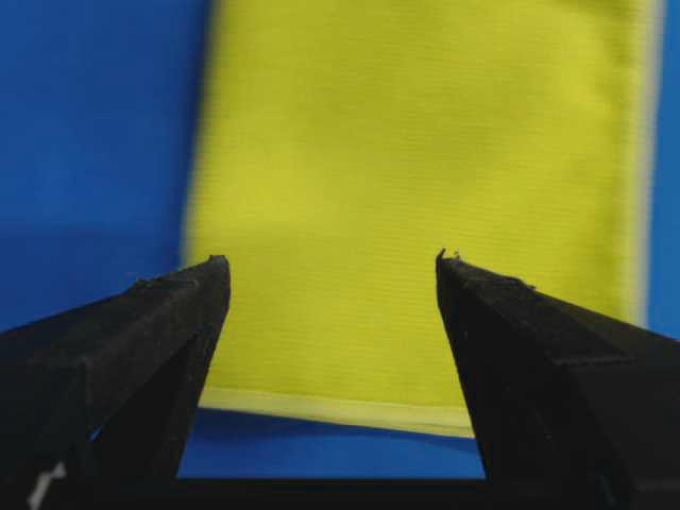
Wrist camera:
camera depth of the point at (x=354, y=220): 231 millimetres
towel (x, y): (x=425, y=159)
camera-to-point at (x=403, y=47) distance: 236 millimetres
